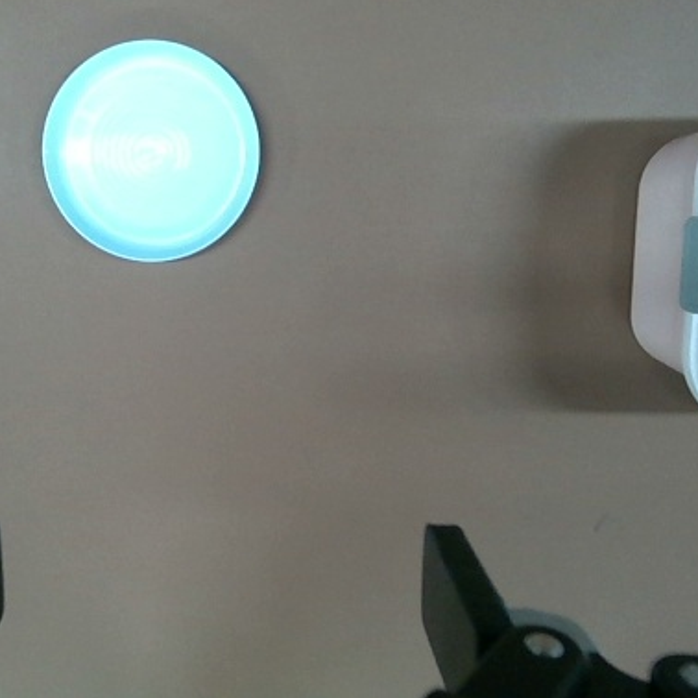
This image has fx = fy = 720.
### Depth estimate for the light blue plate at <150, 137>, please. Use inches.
24.3 in

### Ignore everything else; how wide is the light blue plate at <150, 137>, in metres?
0.185 m

